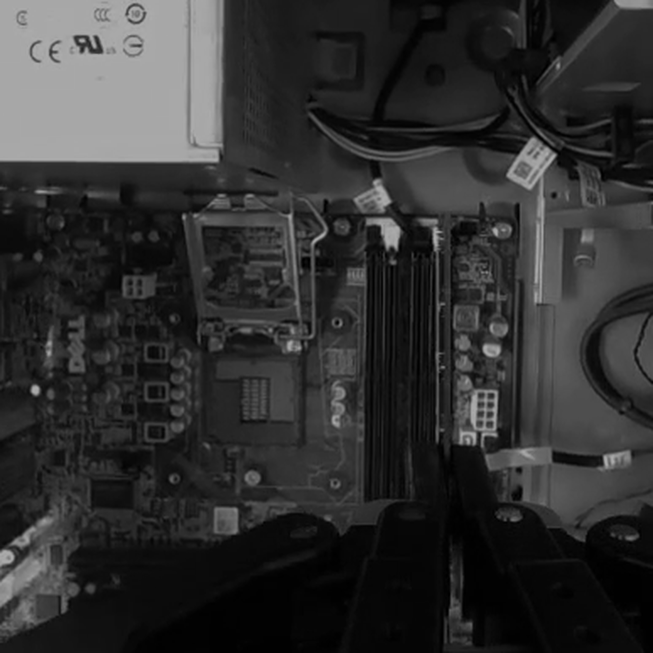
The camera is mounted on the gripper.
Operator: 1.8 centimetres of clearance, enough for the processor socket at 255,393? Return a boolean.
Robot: False
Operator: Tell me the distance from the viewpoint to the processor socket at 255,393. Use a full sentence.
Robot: The distance between the camera and the processor socket at 255,393 comes out to 30.6 centimetres.
